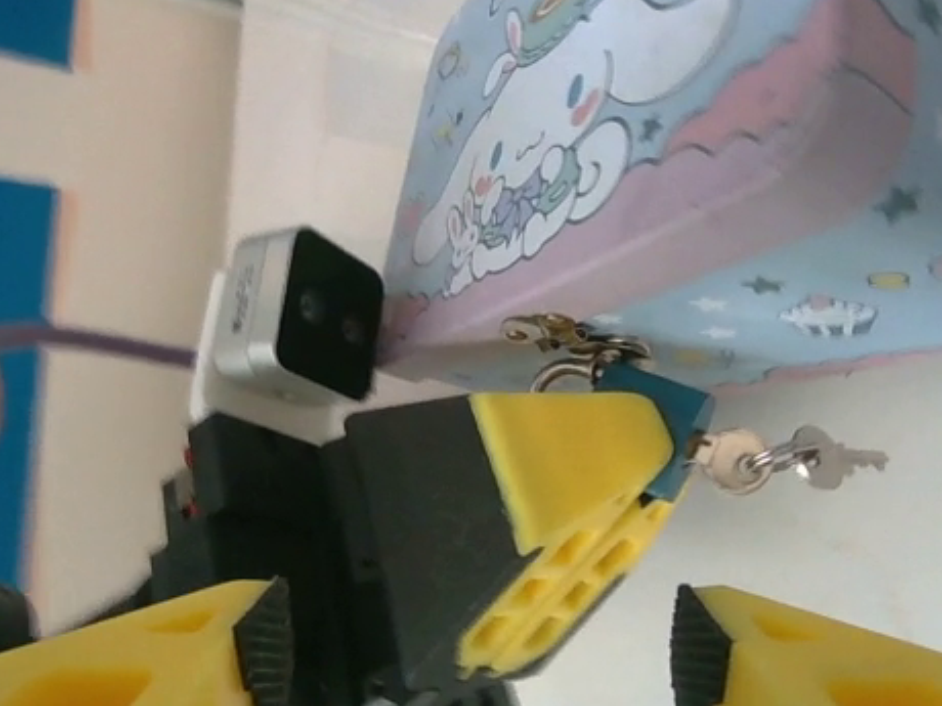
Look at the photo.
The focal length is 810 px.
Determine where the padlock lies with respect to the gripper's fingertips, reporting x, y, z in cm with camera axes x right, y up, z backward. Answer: (4.0, 1.9, -7.8)
